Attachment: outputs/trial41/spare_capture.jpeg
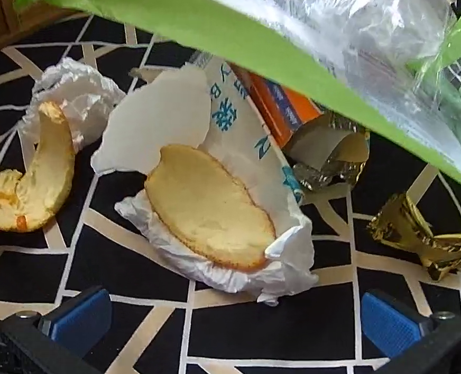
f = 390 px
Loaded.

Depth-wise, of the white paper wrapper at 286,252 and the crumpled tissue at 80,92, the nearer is the white paper wrapper.
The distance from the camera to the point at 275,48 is 11.9 cm.
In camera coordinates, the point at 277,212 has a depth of 17.7 cm.
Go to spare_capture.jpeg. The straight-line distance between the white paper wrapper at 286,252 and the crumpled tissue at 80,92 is 14.7 cm.
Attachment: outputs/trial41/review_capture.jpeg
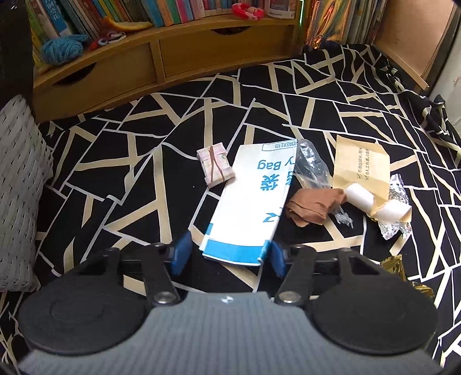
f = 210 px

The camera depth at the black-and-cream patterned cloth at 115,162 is 20.3 cm.
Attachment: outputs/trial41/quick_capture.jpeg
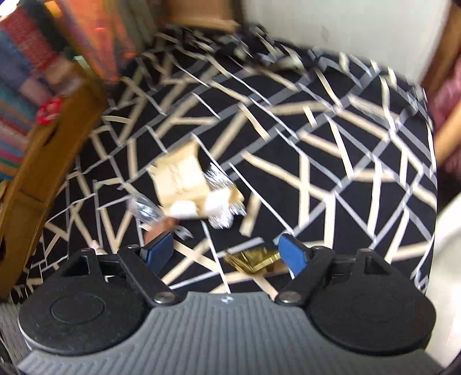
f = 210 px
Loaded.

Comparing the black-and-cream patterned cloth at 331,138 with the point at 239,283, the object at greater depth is the black-and-cream patterned cloth at 331,138.
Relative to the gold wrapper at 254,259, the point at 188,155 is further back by 5.4 cm.
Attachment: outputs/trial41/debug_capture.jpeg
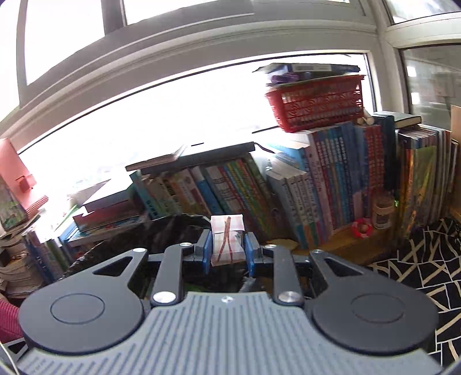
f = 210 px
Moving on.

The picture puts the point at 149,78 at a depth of 42.1 cm.
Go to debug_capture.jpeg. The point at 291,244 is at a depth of 41.9 cm.
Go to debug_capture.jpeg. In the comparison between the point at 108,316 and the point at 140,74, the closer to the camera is the point at 108,316.
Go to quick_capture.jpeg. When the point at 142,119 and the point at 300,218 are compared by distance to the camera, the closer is the point at 300,218.
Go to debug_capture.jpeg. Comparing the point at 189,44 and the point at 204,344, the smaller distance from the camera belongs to the point at 204,344.
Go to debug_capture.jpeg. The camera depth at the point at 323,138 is 35.1 cm.
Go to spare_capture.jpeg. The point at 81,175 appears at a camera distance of 21.8 cm.
